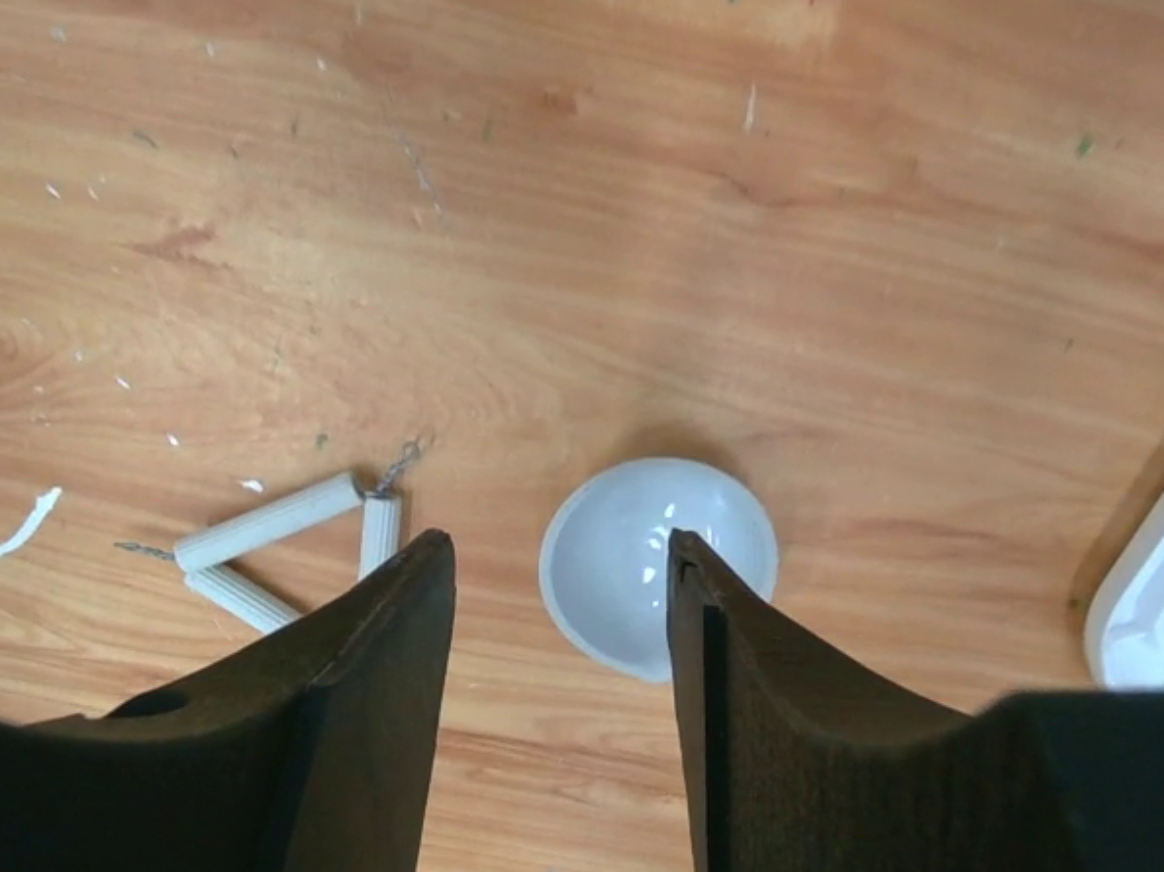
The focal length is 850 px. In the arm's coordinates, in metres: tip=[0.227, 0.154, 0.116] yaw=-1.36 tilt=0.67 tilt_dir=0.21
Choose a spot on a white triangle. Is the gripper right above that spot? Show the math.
White triangle: pixel (285, 551)
Spot straight below the gripper: (575, 440)
Error right in the image ≈ -0.088 m
Error up in the image ≈ -0.034 m
Image right, in the arm's axes = (cos(yaw), sin(yaw)) = (cos(-1.36), sin(-1.36)) = (0.209, -0.978)
Image up, in the arm's axes = (-sin(yaw), cos(yaw)) = (0.978, 0.209)
Move = error right × image right + error up × image up = -0.088 × (0.209, -0.978) + (-0.034) × (0.978, 0.209) = (-0.052, 0.079) m
Goal = tip + move = (0.227, 0.154) + (-0.052, 0.079) = (0.175, 0.233) m
Length of the move = √((-0.052)² + 0.079²) = 0.095 m
Lined up (within 0.02 m)? 0.095 ≥ 0.02, so no
